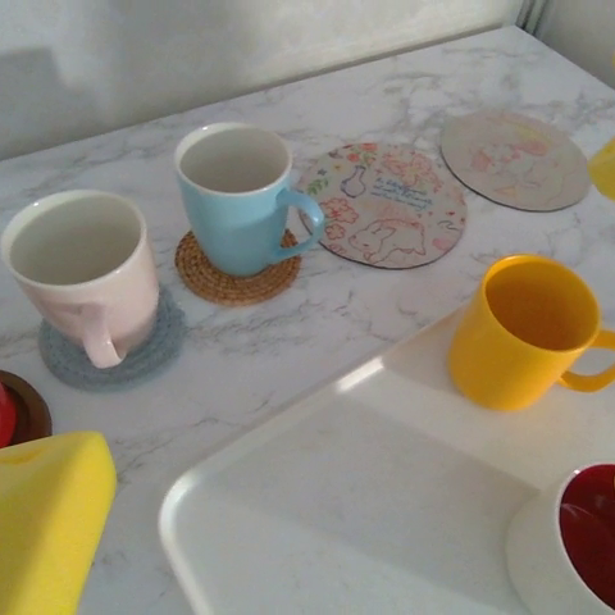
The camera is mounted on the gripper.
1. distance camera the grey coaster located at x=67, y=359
36.5 cm.
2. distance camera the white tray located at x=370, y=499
33.6 cm.
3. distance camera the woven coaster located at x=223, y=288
42.0 cm.
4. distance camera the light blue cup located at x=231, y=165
39.8 cm.
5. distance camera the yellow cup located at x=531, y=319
39.0 cm.
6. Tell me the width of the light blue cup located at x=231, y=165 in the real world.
I'd estimate 8.3 cm.
